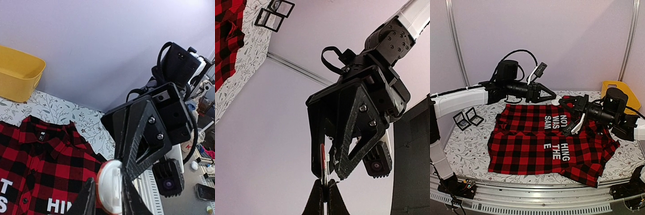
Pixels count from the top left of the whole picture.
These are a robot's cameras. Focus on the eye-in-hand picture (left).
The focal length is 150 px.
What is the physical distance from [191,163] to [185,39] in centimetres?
60.6

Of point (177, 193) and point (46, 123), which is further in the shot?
point (46, 123)

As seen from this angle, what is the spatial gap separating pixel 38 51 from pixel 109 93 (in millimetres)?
373

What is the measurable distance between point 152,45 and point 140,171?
582 millimetres

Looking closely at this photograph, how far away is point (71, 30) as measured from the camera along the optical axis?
0.537 metres

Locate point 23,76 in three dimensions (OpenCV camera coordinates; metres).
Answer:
(-0.386, -0.139, 0.616)

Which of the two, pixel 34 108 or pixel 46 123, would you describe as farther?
pixel 34 108

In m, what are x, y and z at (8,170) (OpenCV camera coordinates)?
(-0.250, 0.159, 0.307)

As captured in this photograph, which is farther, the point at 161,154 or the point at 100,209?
the point at 100,209

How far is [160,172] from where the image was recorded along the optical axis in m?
0.182

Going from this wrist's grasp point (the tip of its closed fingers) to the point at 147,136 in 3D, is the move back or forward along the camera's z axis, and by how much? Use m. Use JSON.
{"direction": "forward", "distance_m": 0.059}

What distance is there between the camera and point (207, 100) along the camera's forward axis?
4.235 m

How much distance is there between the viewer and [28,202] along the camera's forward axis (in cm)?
27.5

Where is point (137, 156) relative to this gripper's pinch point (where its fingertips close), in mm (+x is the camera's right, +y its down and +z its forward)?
(27, -5, 43)

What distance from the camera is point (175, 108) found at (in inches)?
6.22

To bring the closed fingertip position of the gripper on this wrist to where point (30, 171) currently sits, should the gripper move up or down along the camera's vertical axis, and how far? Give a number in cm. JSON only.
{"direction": "down", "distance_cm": 11.5}

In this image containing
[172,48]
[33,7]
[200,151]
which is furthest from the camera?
[200,151]

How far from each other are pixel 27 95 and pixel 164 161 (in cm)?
50.6

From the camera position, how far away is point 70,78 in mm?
659

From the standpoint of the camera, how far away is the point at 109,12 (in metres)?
0.501

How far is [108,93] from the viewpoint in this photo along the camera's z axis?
71.1 cm

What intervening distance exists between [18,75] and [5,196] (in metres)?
0.530

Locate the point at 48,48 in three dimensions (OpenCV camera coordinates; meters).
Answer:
(-0.246, -0.247, 0.573)

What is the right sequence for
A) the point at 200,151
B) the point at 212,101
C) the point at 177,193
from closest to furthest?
the point at 177,193 < the point at 200,151 < the point at 212,101

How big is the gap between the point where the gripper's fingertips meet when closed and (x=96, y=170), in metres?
0.359

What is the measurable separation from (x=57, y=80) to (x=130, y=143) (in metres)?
0.613

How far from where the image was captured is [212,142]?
259.7cm
